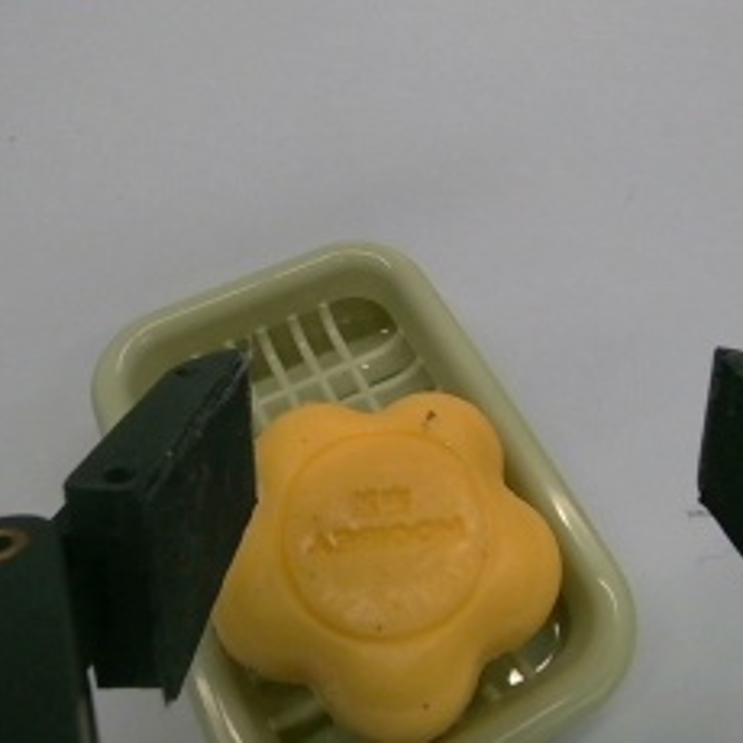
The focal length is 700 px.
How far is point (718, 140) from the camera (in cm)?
25.3
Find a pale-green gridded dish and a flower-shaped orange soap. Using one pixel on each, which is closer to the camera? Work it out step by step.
Pale-green gridded dish: at (356, 285), depth ≈ 18.4 cm
Flower-shaped orange soap: at (392, 557), depth ≈ 12.3 cm
Depths: 12.3 < 18.4
Closer to the camera: flower-shaped orange soap
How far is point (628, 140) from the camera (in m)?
0.251
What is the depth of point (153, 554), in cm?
6.6
